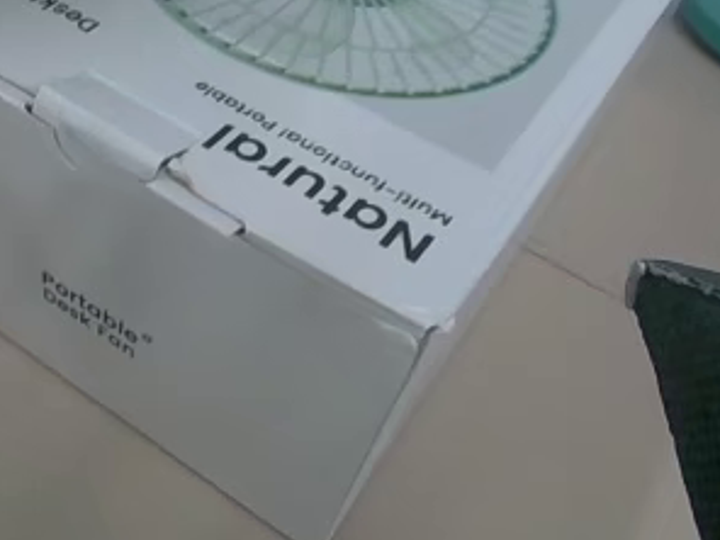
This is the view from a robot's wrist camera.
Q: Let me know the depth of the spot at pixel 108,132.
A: around 7.1 inches
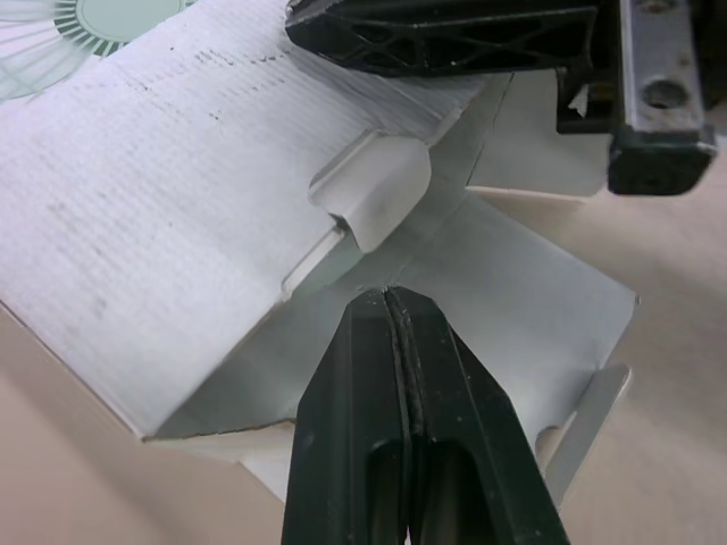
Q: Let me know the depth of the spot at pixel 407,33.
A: around 4.2 inches
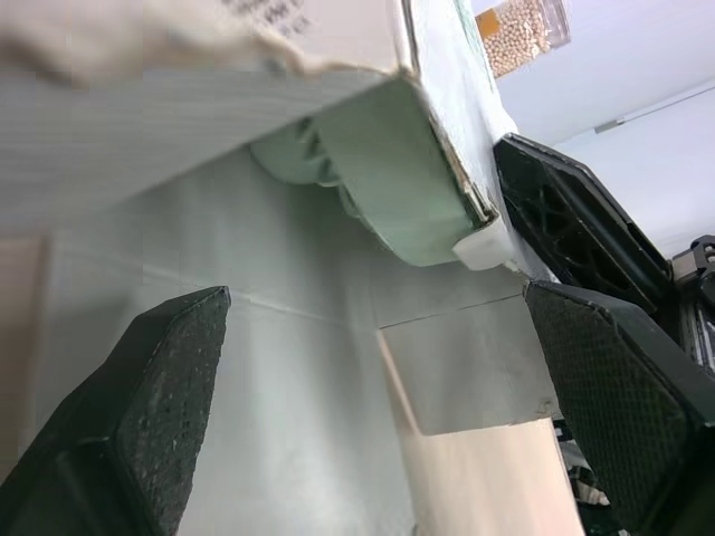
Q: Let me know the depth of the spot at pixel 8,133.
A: around 2.3 inches
